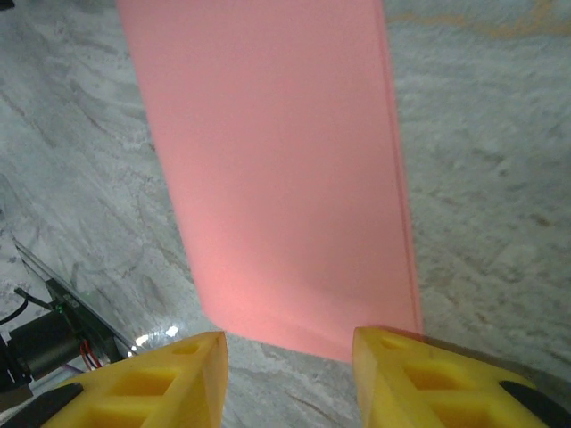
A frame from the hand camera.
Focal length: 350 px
The paper at 277,169 sits 1.9 in from the gripper's fingertips.
